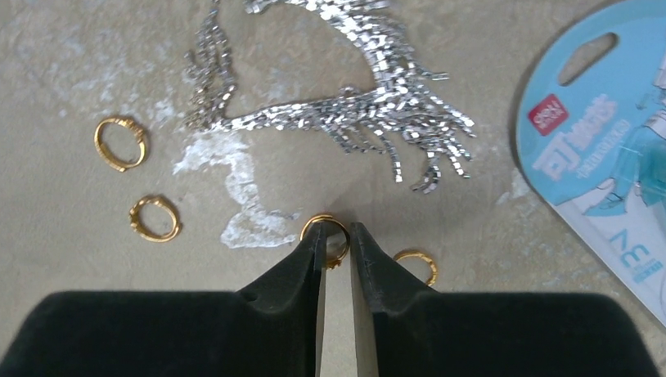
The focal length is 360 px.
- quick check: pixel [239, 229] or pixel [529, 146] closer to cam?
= pixel [529, 146]
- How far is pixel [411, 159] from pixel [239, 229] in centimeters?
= 8
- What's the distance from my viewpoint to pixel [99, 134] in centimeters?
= 15
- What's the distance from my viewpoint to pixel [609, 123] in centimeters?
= 13
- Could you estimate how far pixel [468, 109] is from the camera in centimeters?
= 13
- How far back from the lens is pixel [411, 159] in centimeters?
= 14
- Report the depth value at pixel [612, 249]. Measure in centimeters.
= 14
